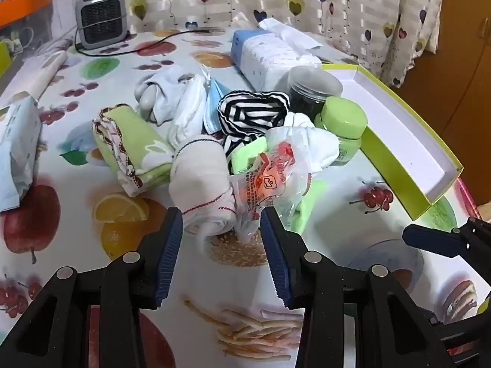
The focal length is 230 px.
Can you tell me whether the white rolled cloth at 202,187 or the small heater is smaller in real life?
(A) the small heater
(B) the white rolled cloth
(B)
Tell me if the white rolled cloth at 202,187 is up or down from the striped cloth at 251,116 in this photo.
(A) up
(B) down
(B)
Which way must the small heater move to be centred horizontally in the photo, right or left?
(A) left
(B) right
(B)
